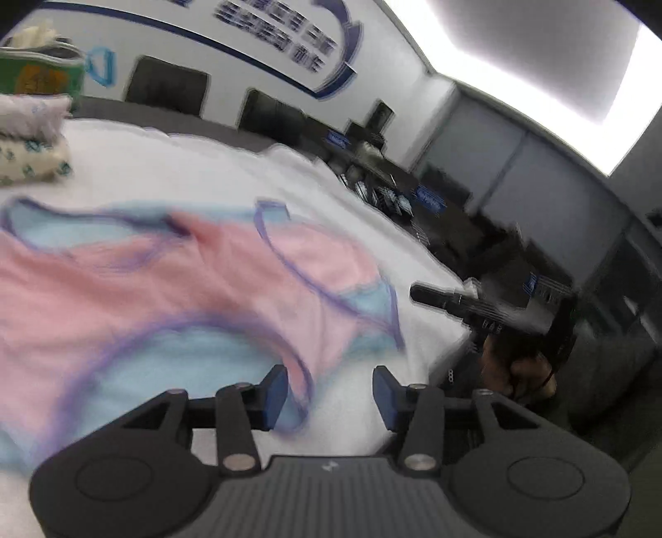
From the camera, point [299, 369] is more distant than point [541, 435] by 16.8 centimeters.
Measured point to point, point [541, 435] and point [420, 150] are 468.7 centimeters apart.
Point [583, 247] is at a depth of 295.5 centimeters.
